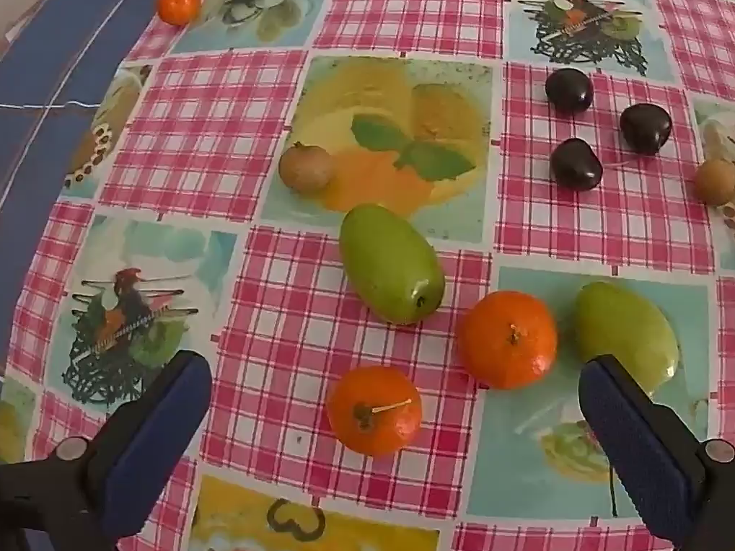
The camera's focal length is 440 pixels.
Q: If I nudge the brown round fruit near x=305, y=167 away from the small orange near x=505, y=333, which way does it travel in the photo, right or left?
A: left
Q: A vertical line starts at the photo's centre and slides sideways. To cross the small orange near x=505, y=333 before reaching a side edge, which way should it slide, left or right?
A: right
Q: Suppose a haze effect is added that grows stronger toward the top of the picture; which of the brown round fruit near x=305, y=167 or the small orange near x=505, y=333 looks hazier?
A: the brown round fruit
